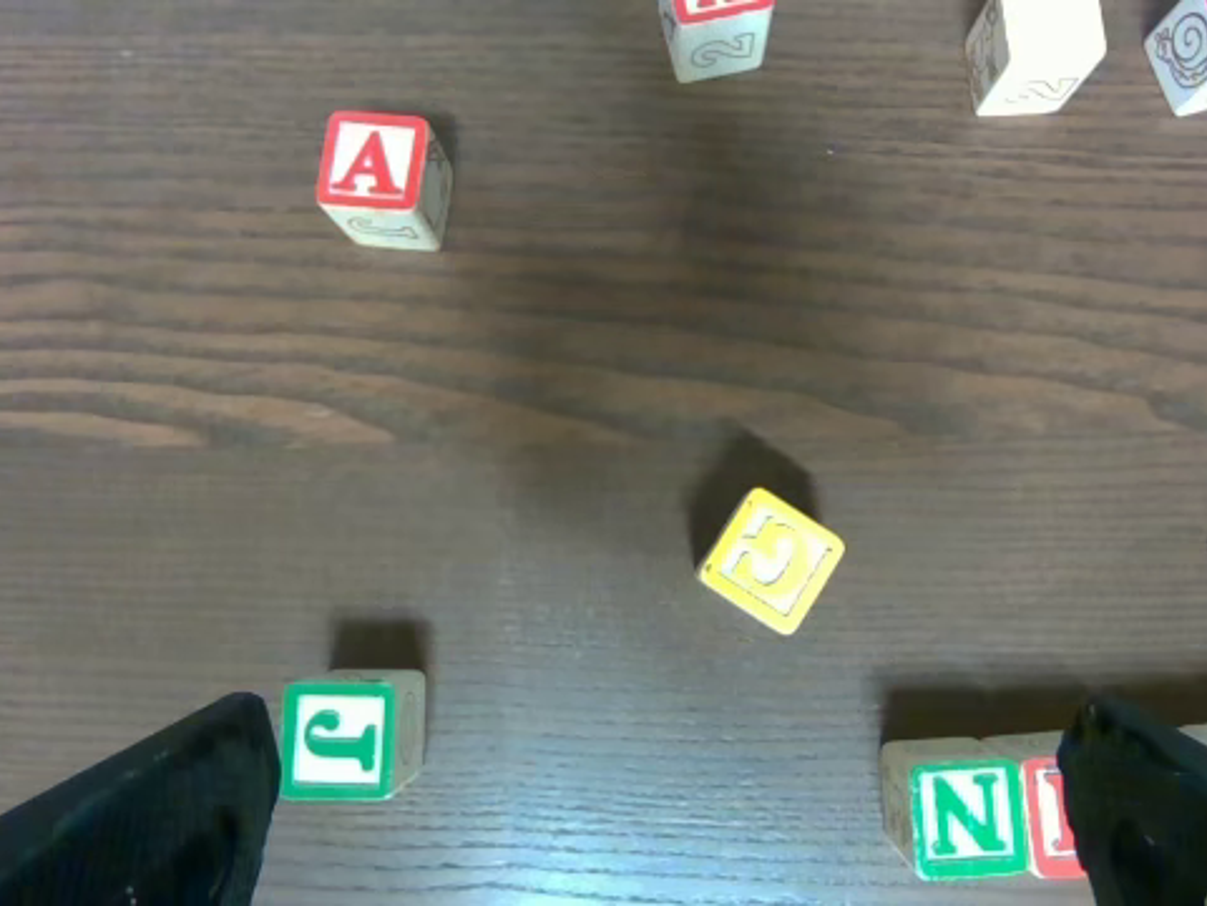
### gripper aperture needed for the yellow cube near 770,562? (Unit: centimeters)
Best guess: 3.0cm.

